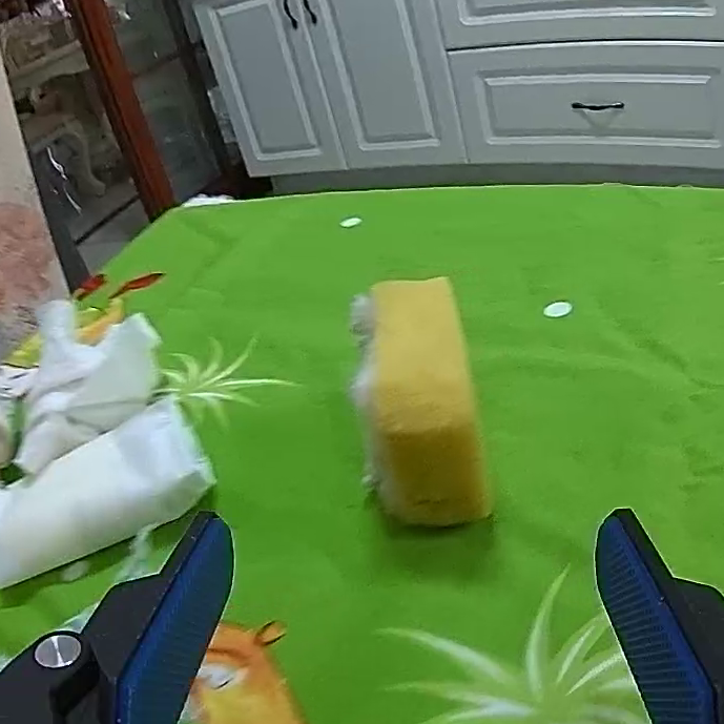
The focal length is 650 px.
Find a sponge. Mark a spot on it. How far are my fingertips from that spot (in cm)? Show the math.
Where the fingertips would meet: pixel (418, 541), depth ≈ 12.9 cm
Sponge: pixel (421, 404), depth ≈ 15.6 cm
Ahead = object depth − fingertip depth = 15.6 − 12.9 = 2.7 cm
Right of the fingertips ≈ 0.1 cm
Down from the fingertips ≈ -2.7 cm
Distance = √(ahead² + right² + down²) = √(2.7² + 0.1² + (-2.7)²) = 3.8 cm
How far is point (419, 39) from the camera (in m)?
1.50
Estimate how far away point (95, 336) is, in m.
0.33
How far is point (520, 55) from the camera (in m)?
1.43
